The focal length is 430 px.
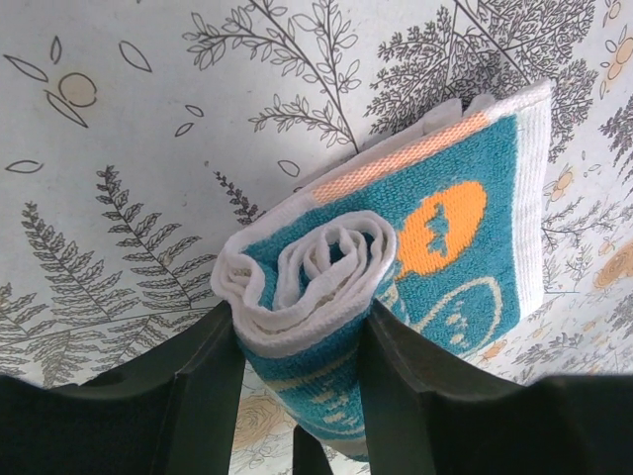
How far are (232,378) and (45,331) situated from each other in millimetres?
57

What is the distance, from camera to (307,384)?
124 mm

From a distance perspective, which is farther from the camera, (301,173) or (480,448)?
(301,173)

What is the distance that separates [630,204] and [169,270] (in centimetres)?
28.0

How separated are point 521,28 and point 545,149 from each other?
4.6 cm

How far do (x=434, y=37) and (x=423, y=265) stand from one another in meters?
0.077

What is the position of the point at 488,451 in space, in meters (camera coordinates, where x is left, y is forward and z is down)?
(-0.019, 0.046, 0.023)

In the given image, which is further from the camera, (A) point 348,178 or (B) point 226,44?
(A) point 348,178

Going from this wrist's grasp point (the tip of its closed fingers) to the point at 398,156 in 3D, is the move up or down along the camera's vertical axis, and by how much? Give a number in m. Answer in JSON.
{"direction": "up", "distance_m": 0.046}

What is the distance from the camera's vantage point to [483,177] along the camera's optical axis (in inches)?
5.96

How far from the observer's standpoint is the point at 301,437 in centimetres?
20.0

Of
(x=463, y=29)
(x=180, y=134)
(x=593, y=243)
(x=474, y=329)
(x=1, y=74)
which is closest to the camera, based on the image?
(x=1, y=74)

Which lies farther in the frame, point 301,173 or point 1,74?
point 301,173

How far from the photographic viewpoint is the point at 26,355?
12.0cm

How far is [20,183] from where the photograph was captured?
0.095 meters

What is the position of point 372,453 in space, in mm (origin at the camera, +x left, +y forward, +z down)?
(-13, 101, 52)

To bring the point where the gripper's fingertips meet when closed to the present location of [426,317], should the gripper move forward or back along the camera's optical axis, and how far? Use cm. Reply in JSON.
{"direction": "forward", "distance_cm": 2.7}

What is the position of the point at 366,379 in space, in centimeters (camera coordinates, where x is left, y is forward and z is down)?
(-1.3, 11.0, 3.7)

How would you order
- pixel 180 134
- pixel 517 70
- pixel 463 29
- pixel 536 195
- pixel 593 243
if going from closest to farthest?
pixel 180 134 < pixel 463 29 < pixel 517 70 < pixel 536 195 < pixel 593 243

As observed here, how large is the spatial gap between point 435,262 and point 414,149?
48mm

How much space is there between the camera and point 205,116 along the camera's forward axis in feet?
0.352

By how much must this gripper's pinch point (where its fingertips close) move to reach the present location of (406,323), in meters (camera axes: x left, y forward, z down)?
(-0.041, 0.018, 0.012)

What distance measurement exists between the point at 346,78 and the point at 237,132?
3.5cm

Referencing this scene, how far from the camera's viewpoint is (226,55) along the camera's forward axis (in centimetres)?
10.2

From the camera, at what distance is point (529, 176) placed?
16.5cm

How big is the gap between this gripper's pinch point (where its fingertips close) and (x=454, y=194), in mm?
65

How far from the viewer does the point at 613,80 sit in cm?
18.4
